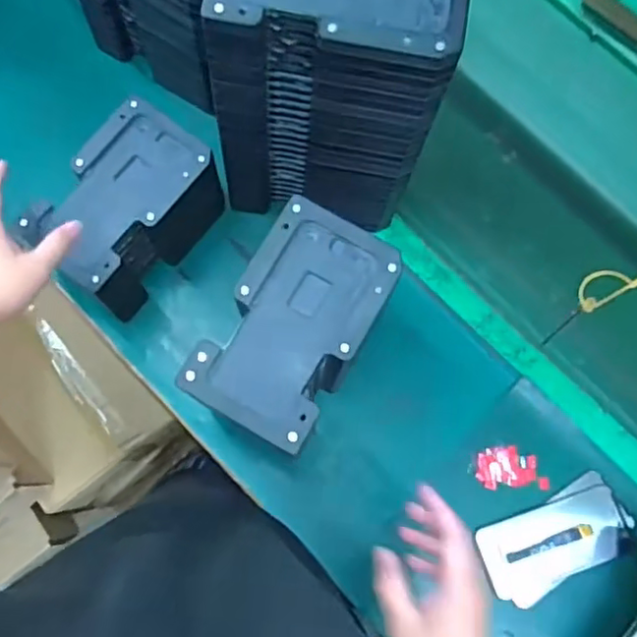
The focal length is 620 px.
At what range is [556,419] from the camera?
68.8 cm

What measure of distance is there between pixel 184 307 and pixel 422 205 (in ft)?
1.03

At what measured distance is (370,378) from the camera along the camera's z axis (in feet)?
2.30

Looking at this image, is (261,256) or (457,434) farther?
(457,434)

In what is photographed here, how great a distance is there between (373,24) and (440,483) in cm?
45.4

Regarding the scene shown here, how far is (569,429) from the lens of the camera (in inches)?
27.03

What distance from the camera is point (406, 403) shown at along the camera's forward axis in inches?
27.36

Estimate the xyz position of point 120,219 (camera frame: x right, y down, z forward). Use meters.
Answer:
(-0.204, -0.101, 0.636)

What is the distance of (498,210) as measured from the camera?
776 millimetres

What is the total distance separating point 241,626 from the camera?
1.014 feet

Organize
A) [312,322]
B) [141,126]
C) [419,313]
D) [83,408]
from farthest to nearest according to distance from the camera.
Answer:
[83,408] → [419,313] → [141,126] → [312,322]

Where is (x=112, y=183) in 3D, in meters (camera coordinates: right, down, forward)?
(-0.213, -0.139, 0.641)

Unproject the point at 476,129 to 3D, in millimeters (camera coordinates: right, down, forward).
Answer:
(194, -232, 787)

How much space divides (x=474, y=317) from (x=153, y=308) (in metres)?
0.37

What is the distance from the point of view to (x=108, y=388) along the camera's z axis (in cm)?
98.5

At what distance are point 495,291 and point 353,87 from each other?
0.33m

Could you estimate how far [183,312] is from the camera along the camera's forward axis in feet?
2.40

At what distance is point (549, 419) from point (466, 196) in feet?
0.94

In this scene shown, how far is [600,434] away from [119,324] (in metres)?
0.55

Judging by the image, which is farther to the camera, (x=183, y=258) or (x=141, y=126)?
(x=183, y=258)

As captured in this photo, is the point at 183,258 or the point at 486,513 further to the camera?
the point at 183,258

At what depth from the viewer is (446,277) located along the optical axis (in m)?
0.72

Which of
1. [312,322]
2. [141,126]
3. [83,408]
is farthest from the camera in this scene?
[83,408]
